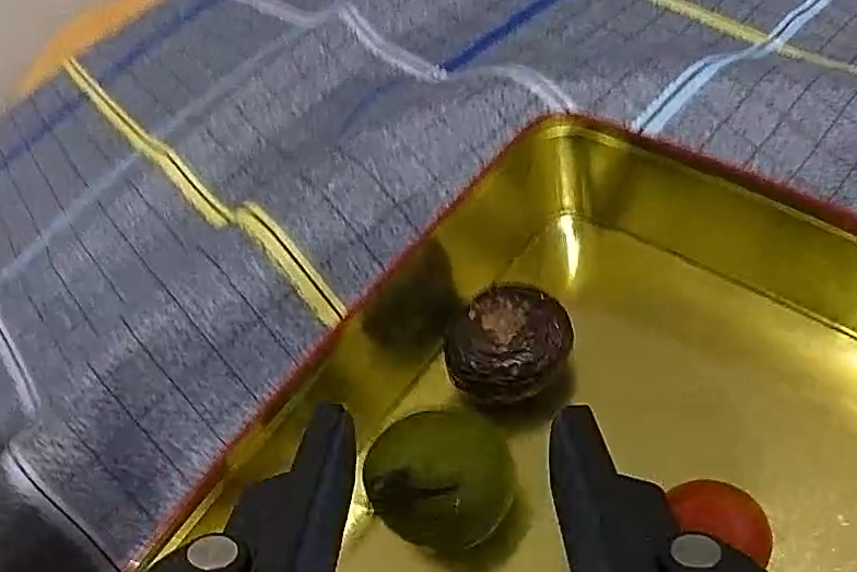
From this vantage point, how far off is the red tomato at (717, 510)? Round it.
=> ~13 cm
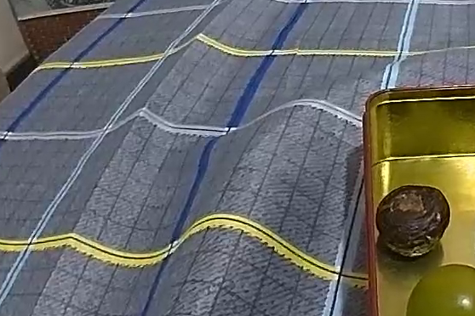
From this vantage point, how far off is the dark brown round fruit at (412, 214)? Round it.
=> ~23 cm
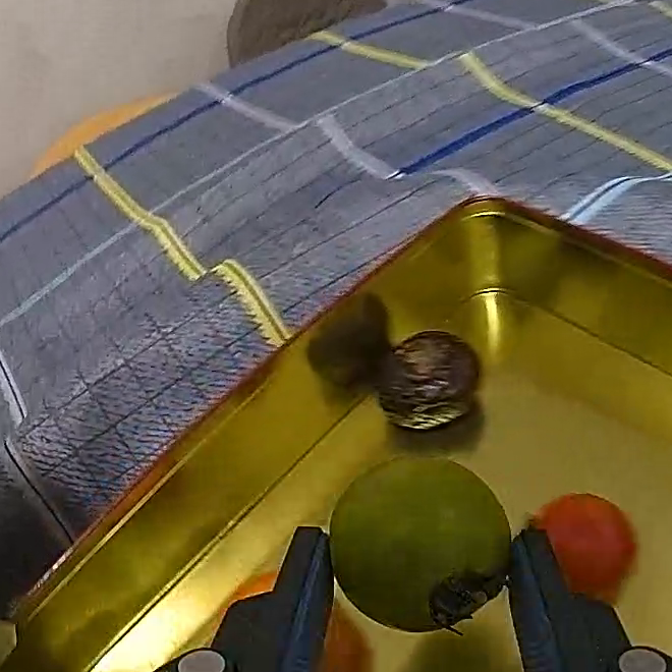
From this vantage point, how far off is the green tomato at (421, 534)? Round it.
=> ~11 cm
